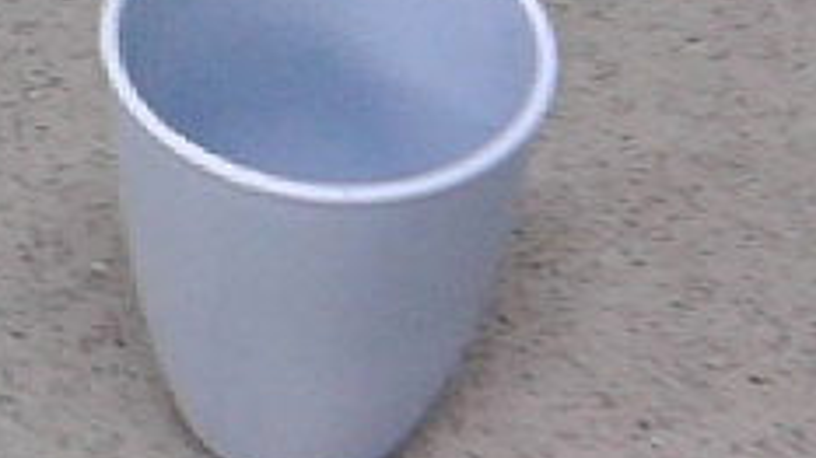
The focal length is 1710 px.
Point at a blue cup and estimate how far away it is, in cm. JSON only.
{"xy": [327, 64], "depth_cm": 34.9}
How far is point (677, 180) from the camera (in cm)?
44.1
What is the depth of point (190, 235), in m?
0.287
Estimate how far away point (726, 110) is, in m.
0.464
